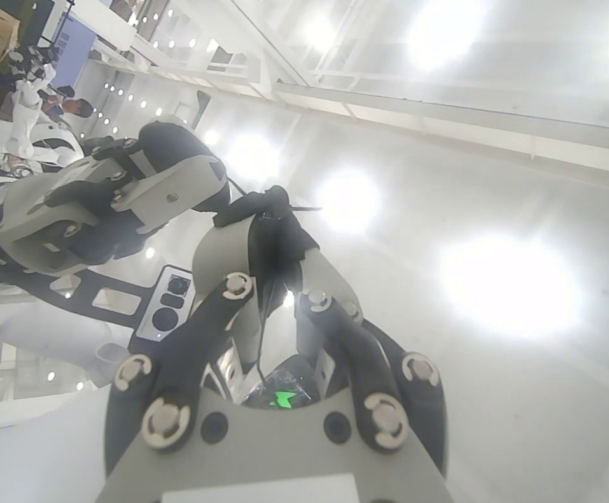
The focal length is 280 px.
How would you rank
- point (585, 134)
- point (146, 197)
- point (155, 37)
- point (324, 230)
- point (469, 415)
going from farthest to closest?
point (155, 37) → point (324, 230) → point (469, 415) → point (585, 134) → point (146, 197)

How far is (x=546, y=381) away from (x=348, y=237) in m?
1.624

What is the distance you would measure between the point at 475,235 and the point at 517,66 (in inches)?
56.14

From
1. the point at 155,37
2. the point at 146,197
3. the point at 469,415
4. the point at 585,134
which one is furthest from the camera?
the point at 155,37

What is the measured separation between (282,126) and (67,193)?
3.997m

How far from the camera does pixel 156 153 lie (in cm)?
15.2

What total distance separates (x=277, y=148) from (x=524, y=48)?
257.6 cm

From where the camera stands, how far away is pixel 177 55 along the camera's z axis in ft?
18.235

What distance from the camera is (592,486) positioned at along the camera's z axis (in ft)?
5.316

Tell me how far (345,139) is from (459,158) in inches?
46.09

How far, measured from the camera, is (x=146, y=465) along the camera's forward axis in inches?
2.47

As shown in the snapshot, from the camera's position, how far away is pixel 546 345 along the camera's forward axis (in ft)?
6.092

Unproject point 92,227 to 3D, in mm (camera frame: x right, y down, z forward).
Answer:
(-117, -14, 146)

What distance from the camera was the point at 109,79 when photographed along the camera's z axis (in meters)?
5.910

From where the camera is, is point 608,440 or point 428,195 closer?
point 608,440

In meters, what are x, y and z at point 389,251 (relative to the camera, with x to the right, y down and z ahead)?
(0.720, -0.024, 2.536)

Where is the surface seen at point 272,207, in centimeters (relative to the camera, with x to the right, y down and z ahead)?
(-1.8, -2.4, 14.7)

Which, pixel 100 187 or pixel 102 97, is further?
pixel 102 97

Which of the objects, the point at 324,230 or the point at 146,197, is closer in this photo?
the point at 146,197

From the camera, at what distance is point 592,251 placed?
5.978 feet

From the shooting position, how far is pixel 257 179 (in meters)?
3.839

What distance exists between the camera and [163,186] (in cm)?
14.5

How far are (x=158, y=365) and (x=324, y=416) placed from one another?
0.151ft
